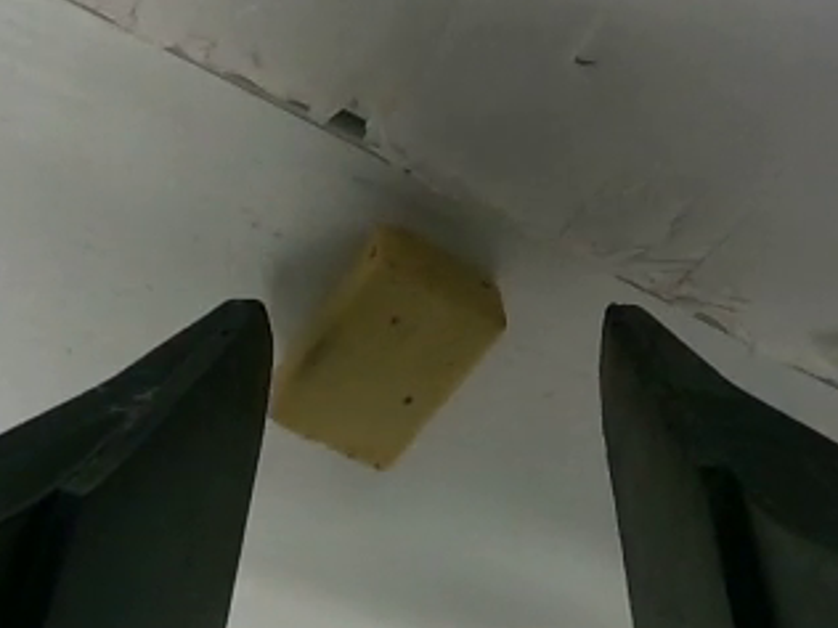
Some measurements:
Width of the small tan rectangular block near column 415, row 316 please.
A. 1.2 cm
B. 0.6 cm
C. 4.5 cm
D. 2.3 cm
D. 2.3 cm
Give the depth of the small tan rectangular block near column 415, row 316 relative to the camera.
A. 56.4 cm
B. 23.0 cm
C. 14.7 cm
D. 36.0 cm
C. 14.7 cm
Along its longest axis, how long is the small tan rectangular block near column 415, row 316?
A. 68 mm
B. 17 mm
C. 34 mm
C. 34 mm
